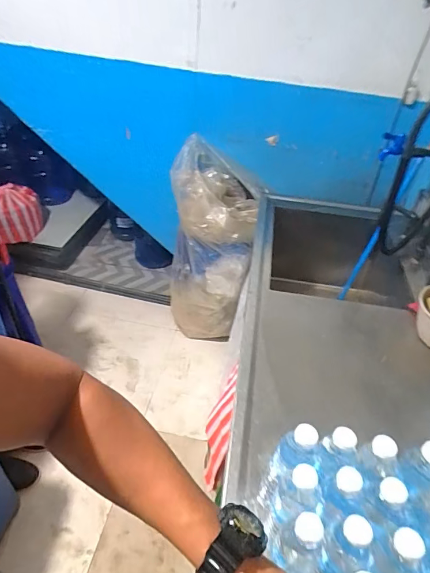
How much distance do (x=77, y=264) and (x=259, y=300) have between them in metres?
1.61

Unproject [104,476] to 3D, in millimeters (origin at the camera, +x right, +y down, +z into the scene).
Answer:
(-104, 179, 373)

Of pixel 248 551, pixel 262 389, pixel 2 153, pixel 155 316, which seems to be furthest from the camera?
pixel 2 153

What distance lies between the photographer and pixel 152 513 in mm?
359

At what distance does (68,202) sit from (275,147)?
1398 millimetres

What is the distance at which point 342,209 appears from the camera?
4.833 feet

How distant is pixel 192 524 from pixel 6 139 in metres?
2.64

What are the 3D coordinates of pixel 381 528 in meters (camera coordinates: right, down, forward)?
(0.228, 0.331, 0.543)

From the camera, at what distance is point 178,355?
193.3 cm

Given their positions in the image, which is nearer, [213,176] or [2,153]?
[213,176]

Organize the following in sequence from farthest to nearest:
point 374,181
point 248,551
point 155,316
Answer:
point 155,316 > point 374,181 > point 248,551

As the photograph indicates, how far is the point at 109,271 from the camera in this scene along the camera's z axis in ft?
7.67

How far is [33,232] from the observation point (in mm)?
2297

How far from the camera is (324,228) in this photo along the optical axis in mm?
1554

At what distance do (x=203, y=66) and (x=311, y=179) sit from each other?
0.71m

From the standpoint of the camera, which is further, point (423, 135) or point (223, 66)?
point (223, 66)

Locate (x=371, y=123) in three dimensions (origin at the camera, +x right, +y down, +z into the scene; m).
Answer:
(0.558, -0.583, 1.413)

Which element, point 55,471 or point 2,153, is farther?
point 2,153

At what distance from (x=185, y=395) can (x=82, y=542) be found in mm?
686

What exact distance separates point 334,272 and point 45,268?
156.6cm

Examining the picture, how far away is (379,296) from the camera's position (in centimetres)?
152.2

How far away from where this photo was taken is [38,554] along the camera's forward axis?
132.8 centimetres

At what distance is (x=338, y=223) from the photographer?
151.3cm
